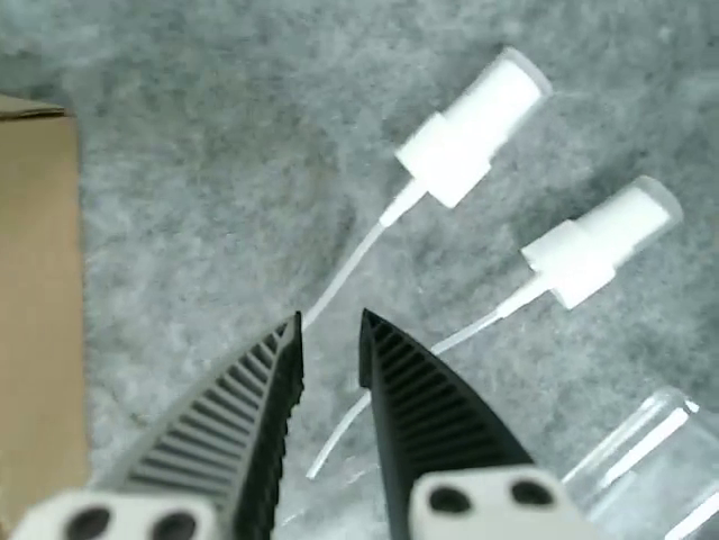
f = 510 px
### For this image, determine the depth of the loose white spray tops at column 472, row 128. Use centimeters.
14.4 centimeters

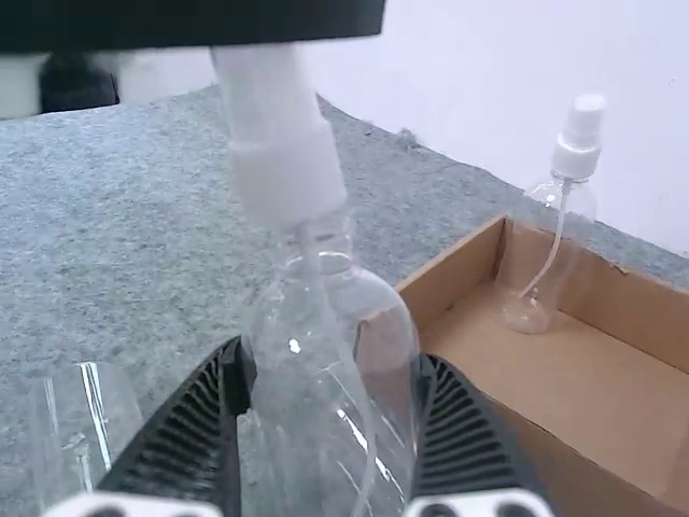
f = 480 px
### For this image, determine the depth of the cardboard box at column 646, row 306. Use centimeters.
32.2 centimeters

